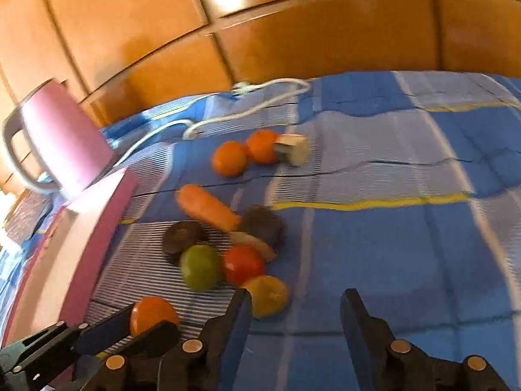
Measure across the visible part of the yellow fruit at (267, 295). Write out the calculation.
True size ~ 2.5 cm
Endpoints: (259, 276), (275, 314)
Size in pixels = sqrt((275 - 259)**2 + (314 - 276)**2) = 41 px
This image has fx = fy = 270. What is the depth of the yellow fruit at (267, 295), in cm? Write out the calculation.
Distance = focal length * true size / size in pixels = 270 * 2.5 / 41 = 16.5 cm
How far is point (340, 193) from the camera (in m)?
0.218
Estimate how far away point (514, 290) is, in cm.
11.2
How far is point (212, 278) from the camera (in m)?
0.171
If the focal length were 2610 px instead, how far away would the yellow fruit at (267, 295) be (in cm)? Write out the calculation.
Distance = focal length * true size / size in pixels = 2610 * 2.5 / 41 = 159.1 cm
